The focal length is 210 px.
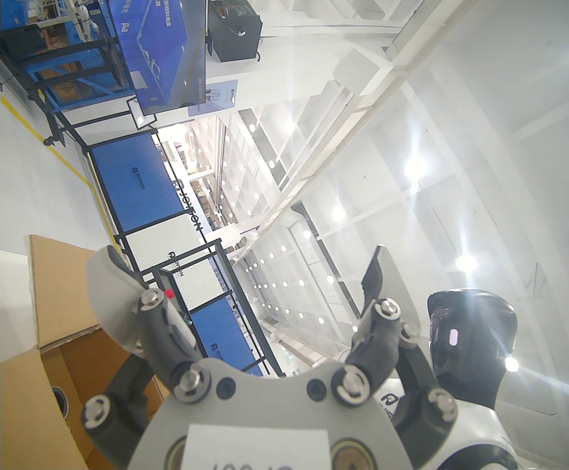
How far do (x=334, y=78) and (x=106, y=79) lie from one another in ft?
12.899

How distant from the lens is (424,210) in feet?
14.502

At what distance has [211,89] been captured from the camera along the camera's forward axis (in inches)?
120.92

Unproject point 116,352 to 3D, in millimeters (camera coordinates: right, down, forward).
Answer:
(-344, 250, 451)

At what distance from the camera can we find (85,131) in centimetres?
270.4

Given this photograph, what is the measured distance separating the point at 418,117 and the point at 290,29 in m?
3.031

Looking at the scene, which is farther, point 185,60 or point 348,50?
point 348,50

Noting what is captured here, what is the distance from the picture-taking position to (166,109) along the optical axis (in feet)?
8.765

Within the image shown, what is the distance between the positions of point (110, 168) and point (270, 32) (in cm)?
309.7

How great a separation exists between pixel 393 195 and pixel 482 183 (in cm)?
157.1

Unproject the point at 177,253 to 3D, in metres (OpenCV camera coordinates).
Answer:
(-1.351, 0.208, 3.015)

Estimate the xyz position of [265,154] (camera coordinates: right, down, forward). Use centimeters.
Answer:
(-18.5, -243.8, 615.4)

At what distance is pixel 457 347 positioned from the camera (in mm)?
457

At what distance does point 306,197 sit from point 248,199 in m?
1.929

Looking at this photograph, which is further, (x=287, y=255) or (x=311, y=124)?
(x=287, y=255)

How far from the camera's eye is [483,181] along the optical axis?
3.784m

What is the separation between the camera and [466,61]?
3257mm

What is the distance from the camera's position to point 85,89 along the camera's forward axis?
7.510 feet

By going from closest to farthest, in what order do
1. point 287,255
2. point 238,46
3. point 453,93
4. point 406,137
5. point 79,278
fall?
1. point 79,278
2. point 238,46
3. point 453,93
4. point 406,137
5. point 287,255

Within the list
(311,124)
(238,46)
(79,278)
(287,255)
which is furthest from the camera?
(287,255)

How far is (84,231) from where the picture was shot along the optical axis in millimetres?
2067

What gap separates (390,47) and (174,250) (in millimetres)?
5231

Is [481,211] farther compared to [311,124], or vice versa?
[311,124]
